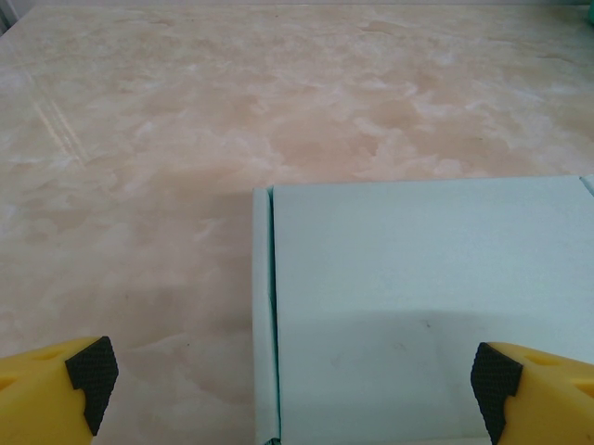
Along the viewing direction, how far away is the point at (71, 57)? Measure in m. 0.318
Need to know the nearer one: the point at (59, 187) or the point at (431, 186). point at (431, 186)
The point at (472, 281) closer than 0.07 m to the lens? no
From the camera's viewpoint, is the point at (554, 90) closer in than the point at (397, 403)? no
